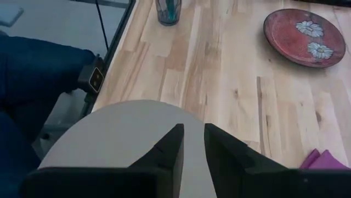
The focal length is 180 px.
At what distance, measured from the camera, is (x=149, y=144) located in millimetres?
354

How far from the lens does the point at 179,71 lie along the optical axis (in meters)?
0.44

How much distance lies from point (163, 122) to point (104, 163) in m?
0.14

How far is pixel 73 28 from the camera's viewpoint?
1.64m

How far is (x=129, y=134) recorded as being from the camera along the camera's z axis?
0.36 metres

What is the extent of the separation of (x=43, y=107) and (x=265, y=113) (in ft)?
2.56

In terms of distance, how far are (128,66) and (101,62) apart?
0.07 m

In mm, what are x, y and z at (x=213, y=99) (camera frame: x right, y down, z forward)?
(85, -1, 405)

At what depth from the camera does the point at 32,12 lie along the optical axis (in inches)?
67.39

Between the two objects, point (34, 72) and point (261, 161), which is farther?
point (34, 72)

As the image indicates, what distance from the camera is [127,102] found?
392mm

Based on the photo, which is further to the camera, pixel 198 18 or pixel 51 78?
pixel 51 78

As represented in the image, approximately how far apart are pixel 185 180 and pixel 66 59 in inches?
23.63

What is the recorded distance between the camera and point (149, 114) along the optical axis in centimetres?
38.2

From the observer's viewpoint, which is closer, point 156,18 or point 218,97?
point 218,97

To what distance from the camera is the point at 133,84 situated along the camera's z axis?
415mm

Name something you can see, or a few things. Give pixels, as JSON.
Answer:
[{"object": "glass", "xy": [167, 11]}]

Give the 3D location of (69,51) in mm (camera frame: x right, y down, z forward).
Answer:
(-404, -182, 662)
